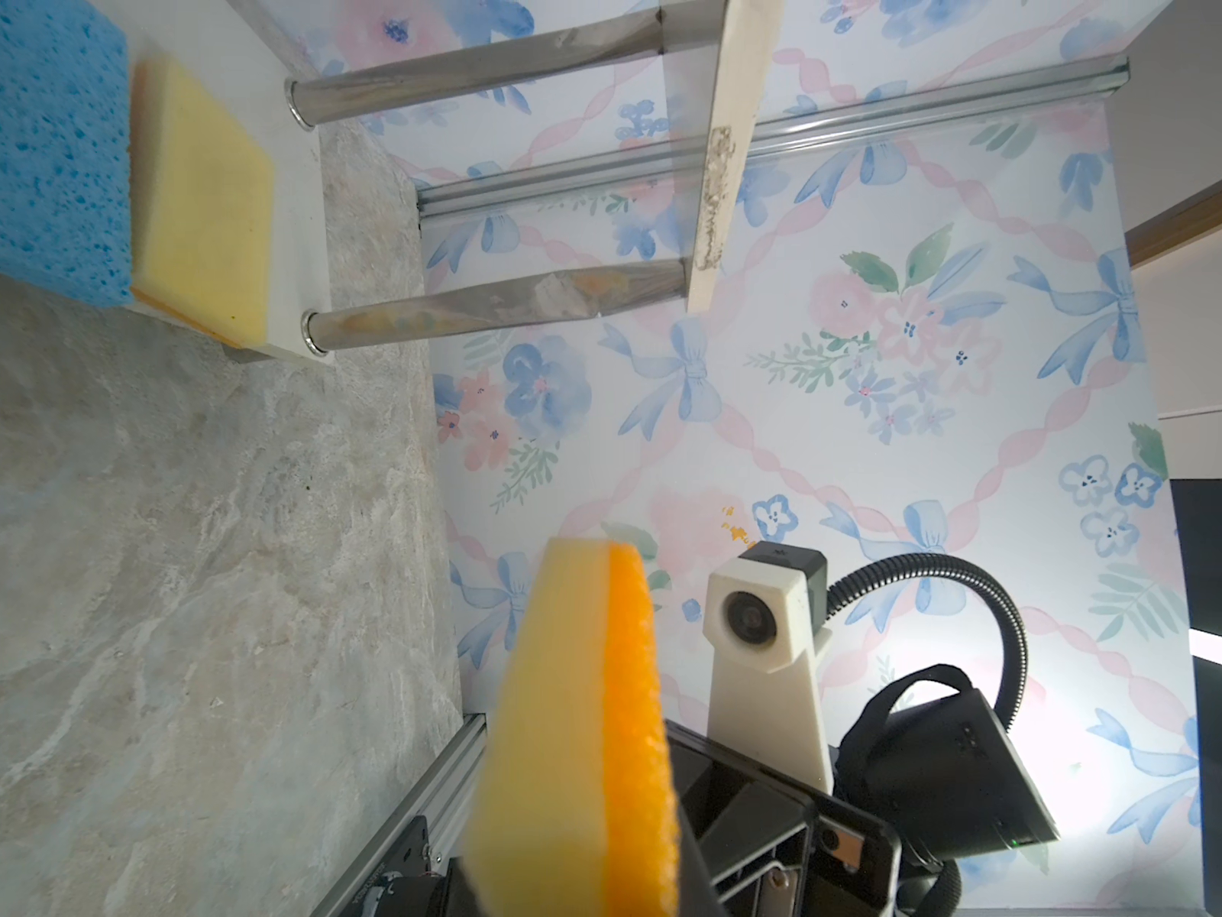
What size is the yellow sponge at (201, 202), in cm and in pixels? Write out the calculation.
Physical size ≈ 11.9 cm
Opposite edges: (199, 328), (203, 87)
Size in the image = √((203 - 199)² + (328 - 87)²) = 241 px
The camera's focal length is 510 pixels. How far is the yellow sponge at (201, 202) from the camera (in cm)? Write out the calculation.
Distance = focal length × physical size / size in the image = 510 × 11.9 / 241 = 25.2 cm
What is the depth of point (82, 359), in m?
0.279
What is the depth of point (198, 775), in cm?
32.2
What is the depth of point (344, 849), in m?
0.445
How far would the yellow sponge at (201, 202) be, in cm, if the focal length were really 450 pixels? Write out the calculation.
Distance = focal length × physical size / size in the image = 450 × 11.9 / 241 = 22.2 cm
